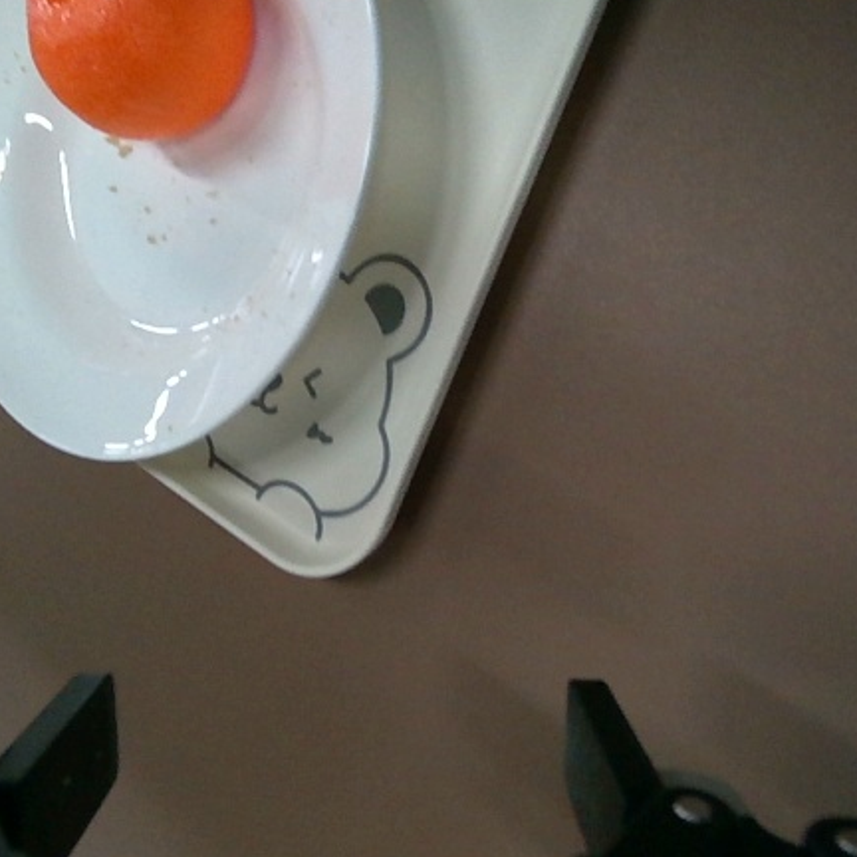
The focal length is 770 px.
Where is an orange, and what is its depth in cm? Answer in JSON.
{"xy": [143, 26], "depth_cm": 23.4}
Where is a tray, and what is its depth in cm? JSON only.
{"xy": [494, 155], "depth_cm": 23.3}
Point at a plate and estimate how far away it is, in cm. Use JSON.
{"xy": [159, 338], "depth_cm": 29.6}
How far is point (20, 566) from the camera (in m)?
0.36
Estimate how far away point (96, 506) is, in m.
0.33
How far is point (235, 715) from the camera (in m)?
0.29
